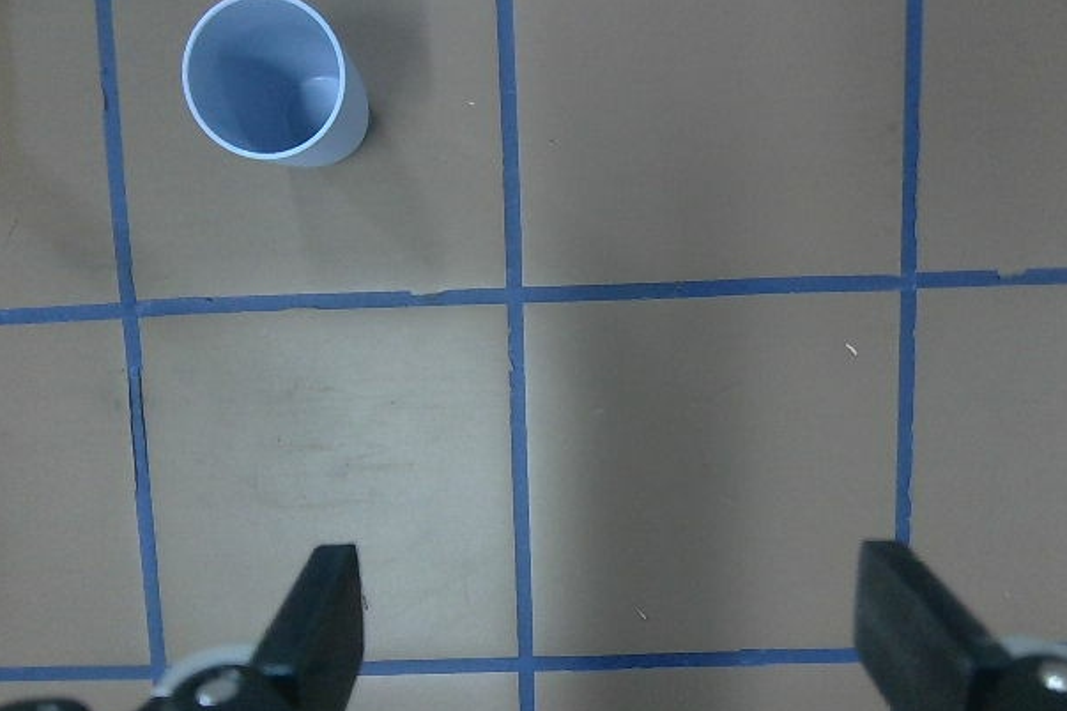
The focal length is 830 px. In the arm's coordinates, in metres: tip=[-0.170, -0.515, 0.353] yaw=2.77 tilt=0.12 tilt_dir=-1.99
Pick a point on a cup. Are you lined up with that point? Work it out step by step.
Cup: at (275, 91)
Going straight down, the gripper lands at: (575, 374)
Gap right in the picture ~ -0.175 m
Gap up in the picture ~ 0.170 m
Picture right, in the arm's axes = (cos(yaw), sin(yaw)) = (cos(2.77), sin(2.77)) = (-0.932, 0.363)
Picture up, in the arm's axes = (-sin(yaw), cos(yaw)) = (-0.363, -0.932)
Move = gap right * picture right + gap up * picture up = -0.175 * (-0.932, 0.363) + 0.170 * (-0.363, -0.932) = (0.101, -0.222) m
Target = tip + move = (-0.170, -0.515) + (0.101, -0.222) = (-0.069, -0.737) m
Distance to move = sqrt(0.101**2 + (-0.222)**2) = 0.244 m
Lined up (within 0.02 m)? 0.244 >= 0.02, so no
